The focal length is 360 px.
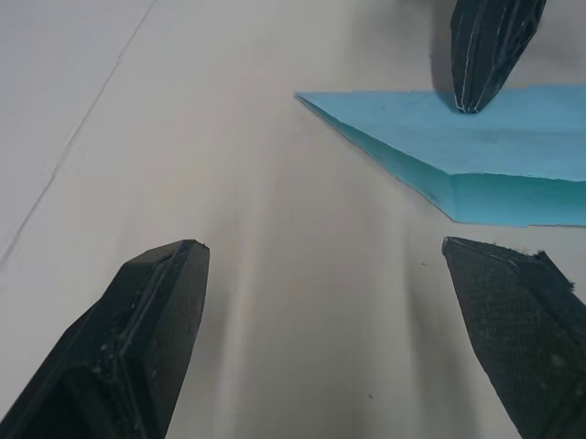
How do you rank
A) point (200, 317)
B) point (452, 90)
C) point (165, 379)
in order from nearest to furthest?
point (165, 379), point (200, 317), point (452, 90)

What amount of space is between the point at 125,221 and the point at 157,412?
11.7cm

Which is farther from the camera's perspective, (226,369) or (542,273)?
(226,369)

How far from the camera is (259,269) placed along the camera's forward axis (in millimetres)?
142

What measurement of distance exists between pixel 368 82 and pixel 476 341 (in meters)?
0.139

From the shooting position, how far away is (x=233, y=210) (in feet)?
0.517

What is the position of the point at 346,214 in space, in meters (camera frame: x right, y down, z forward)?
(0.022, -0.002, 0.148)

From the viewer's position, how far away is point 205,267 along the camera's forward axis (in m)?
0.098

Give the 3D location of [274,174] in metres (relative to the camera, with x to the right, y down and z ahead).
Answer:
(-0.009, -0.020, 0.164)

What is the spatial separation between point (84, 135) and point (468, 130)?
20.0cm

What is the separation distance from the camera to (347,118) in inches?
6.69

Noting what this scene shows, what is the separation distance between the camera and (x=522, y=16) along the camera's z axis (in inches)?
5.31

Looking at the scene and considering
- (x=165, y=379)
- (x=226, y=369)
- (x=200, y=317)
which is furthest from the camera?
(x=226, y=369)

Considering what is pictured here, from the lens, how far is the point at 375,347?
4.69 inches

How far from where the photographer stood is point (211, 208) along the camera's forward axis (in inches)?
6.31

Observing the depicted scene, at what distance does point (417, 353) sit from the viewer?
0.380 ft

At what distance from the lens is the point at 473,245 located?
0.087m

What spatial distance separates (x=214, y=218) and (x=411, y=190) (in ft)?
0.276

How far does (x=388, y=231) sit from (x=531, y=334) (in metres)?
0.078

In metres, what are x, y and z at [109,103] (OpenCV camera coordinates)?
(-0.111, -0.070, 0.216)

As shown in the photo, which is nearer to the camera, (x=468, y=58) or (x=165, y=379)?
(x=165, y=379)

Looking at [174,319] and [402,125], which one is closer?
[174,319]

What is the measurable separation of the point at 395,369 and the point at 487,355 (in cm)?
4.3
